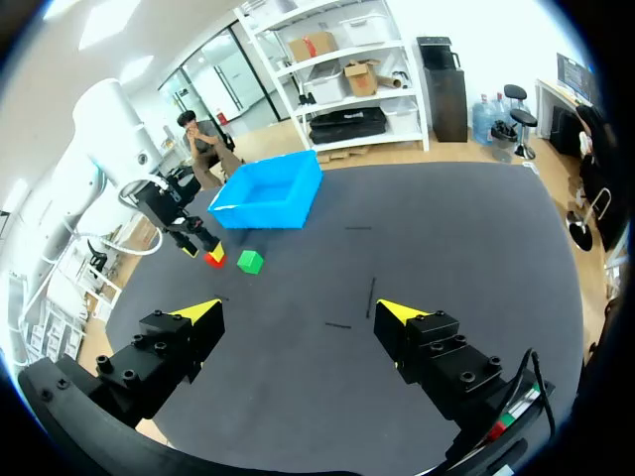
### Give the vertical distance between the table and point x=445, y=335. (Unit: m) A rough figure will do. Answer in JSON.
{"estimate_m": 0.17}

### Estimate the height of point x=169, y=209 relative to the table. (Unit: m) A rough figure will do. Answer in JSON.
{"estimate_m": 0.17}

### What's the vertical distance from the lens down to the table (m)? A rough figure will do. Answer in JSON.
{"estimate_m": 0.26}

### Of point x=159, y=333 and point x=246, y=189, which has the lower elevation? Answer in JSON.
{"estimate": "point x=246, y=189"}

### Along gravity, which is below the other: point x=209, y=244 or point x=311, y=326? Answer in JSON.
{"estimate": "point x=311, y=326"}

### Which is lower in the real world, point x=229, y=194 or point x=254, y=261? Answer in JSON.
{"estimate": "point x=254, y=261"}

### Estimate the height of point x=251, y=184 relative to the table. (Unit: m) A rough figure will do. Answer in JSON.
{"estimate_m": 0.02}

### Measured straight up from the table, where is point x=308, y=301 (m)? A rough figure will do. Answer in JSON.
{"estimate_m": 0.00}

